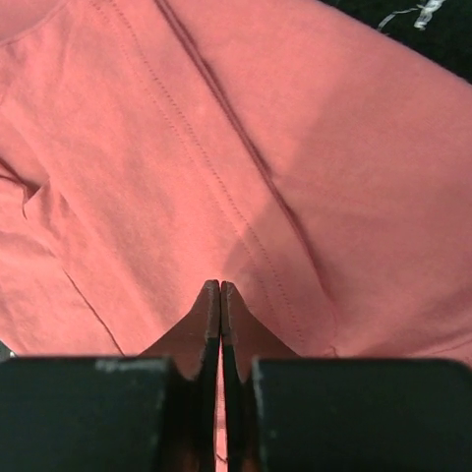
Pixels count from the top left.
How far would the fingers have to move in a straight line to touch the cloth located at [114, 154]? Roughly is fine. Tell me briefly.
=> 8 cm from the fingertips.
